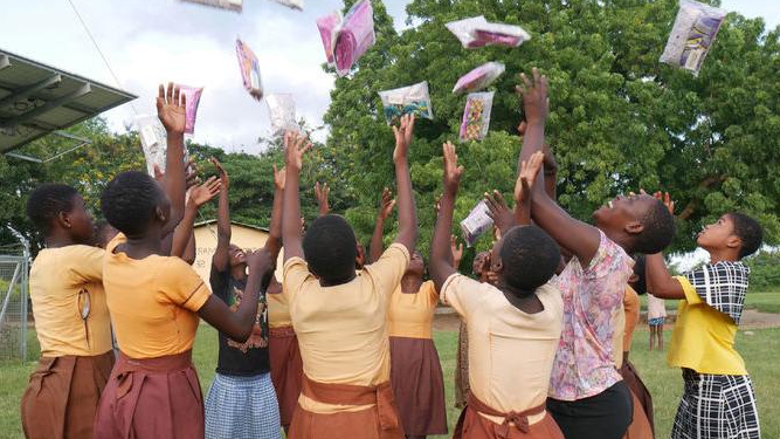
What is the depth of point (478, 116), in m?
4.418
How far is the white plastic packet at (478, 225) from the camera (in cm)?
423.4
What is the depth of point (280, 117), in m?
4.141
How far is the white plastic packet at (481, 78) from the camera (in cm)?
425.0
